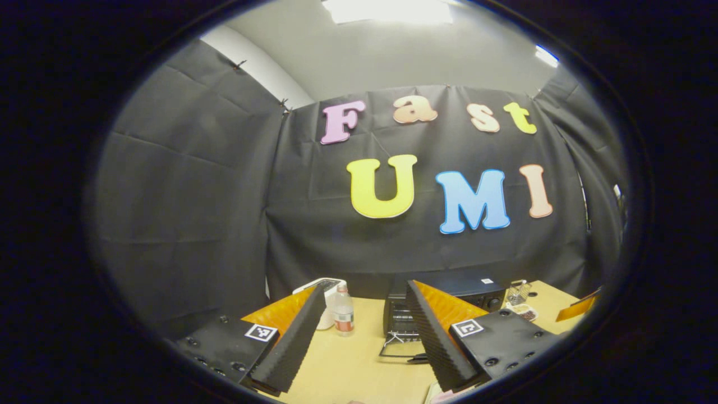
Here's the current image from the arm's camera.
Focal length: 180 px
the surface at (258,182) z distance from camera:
36.9 in
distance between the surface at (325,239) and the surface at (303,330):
31.7 in
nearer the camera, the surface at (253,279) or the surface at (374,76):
The surface at (253,279)
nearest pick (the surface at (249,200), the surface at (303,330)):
The surface at (303,330)
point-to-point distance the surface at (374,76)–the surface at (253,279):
119.7 in
